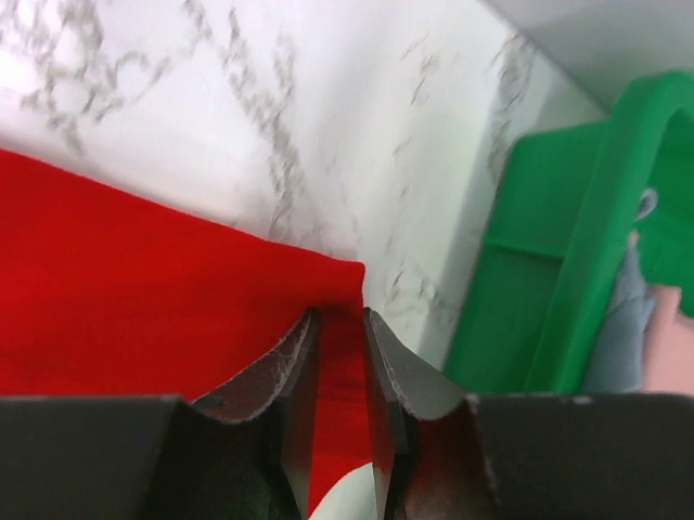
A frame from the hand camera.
If this photo were printed on thin paper and viewed from the back against a light, which side would the red cloth seen at (131, 295) be on, right or left?
right
Which side of the red cloth seen at (131, 295) do I nudge, left or right, so it ends up closer to the middle of the image?
left
A vertical line starts at the photo's centre and slides sideways. To cross the green tray seen at (575, 183) before reaching a side edge, which way should it slide, right or left?
right
